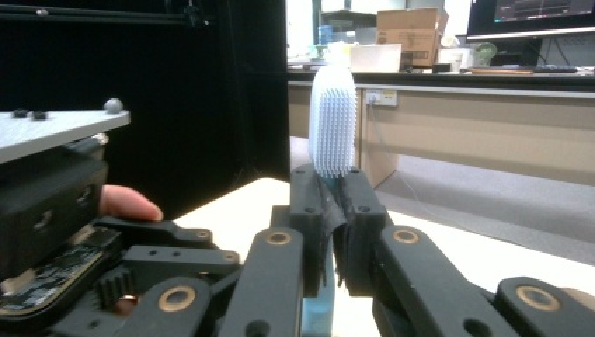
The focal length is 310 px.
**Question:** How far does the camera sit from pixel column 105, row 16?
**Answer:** 1004 mm.

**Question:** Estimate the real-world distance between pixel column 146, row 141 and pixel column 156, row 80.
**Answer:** 241 mm.

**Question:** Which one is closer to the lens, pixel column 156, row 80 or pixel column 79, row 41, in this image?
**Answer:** Pixel column 79, row 41.

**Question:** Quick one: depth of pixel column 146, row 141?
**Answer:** 1212 mm.

